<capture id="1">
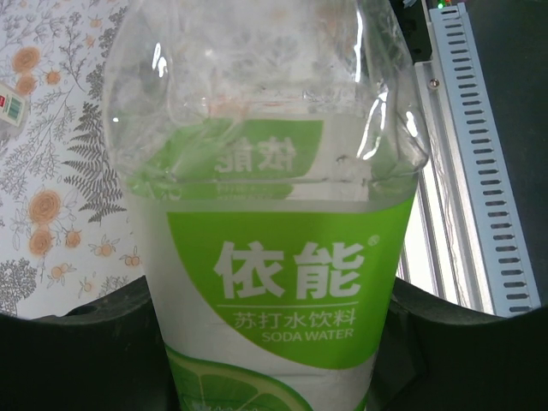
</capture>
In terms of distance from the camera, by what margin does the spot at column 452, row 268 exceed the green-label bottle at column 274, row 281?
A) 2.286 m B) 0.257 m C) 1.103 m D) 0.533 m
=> B)
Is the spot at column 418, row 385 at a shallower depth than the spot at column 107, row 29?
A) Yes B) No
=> A)
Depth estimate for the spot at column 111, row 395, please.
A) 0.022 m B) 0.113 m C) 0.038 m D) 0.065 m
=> D)
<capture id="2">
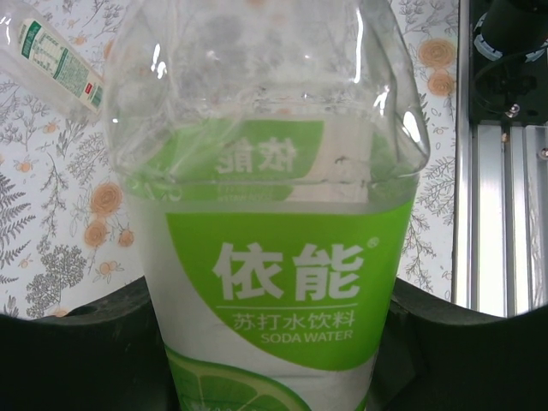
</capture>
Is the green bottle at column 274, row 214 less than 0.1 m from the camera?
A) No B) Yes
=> B)
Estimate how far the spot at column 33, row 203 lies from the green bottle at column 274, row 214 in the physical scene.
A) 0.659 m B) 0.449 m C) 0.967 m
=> B)
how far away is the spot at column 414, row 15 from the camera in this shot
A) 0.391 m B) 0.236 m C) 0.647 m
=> A)
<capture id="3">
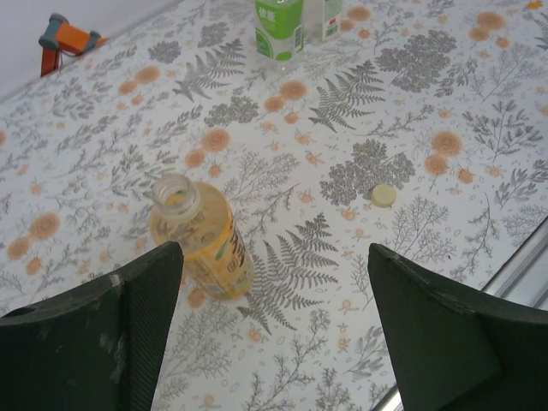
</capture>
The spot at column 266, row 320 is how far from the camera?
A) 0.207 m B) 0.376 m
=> B)
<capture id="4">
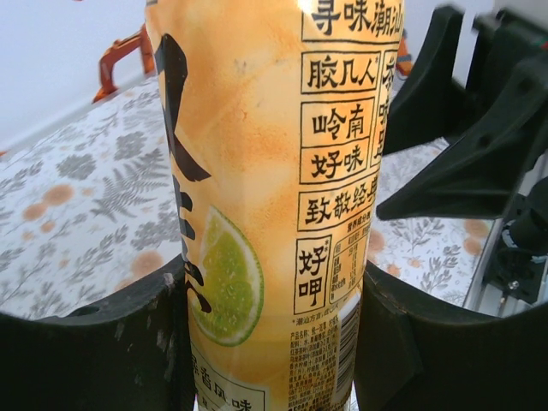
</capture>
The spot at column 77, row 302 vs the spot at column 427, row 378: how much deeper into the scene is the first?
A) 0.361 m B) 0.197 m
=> A)
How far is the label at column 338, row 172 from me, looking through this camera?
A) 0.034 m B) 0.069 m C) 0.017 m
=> B)
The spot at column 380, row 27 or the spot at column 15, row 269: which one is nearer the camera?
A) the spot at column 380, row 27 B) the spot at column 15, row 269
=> A)
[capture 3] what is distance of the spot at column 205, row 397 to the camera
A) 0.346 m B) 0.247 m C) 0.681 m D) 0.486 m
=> A)
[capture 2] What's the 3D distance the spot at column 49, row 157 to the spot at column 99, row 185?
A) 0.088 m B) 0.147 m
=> A)
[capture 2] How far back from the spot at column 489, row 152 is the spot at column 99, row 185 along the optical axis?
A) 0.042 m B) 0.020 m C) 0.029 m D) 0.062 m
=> D)
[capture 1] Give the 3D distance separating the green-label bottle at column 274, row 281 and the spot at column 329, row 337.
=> 0.018 m
